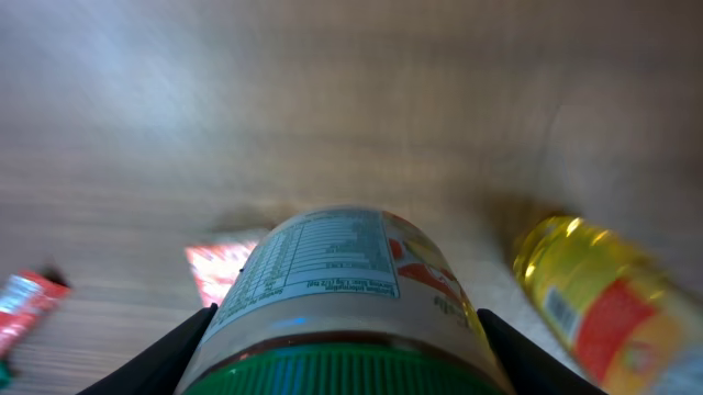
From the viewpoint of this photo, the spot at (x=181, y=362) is 6.9 cm away.
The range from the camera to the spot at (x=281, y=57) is 21.6 cm.
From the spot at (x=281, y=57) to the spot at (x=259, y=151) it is 6.1 cm.
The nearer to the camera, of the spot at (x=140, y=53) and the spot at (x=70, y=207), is the spot at (x=140, y=53).
